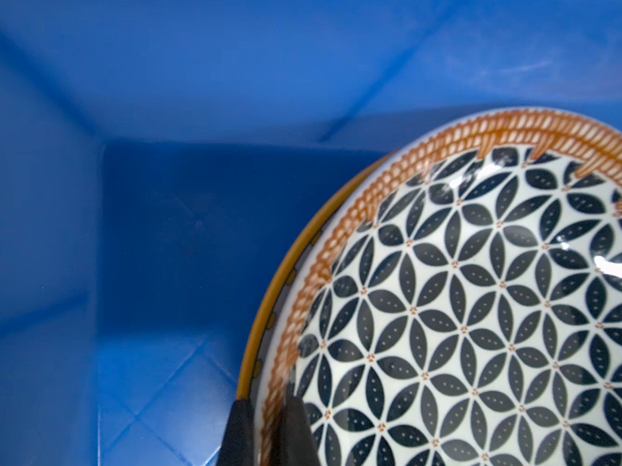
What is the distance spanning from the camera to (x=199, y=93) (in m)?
0.09

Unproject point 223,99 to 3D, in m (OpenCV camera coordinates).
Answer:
(-0.027, -0.038, 0.093)

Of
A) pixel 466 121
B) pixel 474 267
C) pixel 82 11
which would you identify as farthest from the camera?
pixel 474 267

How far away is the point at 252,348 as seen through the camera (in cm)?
8.8

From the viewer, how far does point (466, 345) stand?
0.15 m

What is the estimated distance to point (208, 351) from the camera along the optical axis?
128 millimetres

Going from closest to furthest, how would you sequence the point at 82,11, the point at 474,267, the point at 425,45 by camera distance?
the point at 82,11 → the point at 425,45 → the point at 474,267

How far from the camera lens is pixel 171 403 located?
0.12 m

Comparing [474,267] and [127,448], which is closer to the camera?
[127,448]

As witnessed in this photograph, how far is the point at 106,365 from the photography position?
11.5 centimetres

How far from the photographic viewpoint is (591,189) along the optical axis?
0.15 m

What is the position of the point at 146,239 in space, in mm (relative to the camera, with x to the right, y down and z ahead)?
(-68, 2, 122)

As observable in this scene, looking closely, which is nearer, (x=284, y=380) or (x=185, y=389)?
(x=284, y=380)

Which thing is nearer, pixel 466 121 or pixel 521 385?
pixel 466 121

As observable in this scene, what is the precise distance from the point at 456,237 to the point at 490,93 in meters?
0.06

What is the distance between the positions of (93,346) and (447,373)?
0.491 ft

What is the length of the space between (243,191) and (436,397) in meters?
0.12

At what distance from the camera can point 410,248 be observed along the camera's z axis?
137 mm

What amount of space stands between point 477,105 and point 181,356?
0.452ft

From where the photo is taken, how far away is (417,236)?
137mm

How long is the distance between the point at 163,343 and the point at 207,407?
0.03m

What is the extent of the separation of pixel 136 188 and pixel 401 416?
0.14 m

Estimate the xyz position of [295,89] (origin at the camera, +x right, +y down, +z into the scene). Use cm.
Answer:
(-0.5, -3.8, 9.2)
